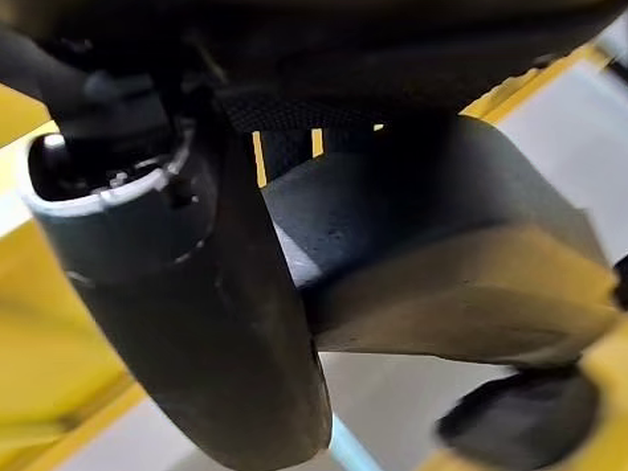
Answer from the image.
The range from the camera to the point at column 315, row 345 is 10.6 centimeters.
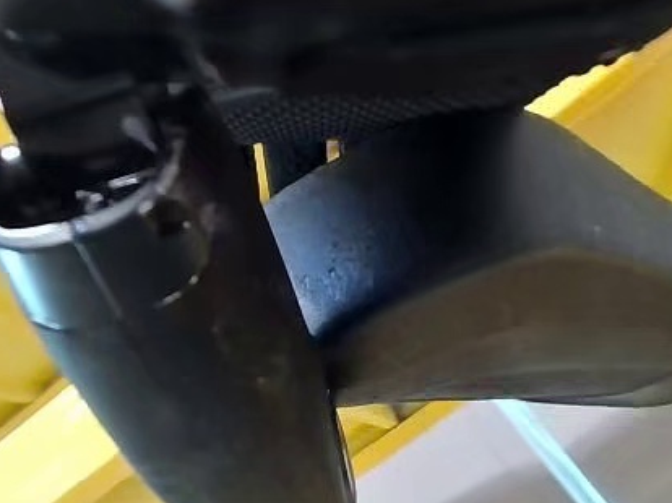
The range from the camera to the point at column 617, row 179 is 10.9 centimeters.
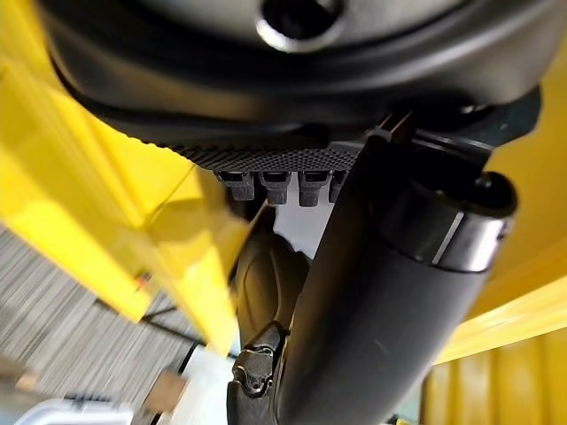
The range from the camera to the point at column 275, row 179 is 14.0 centimeters.
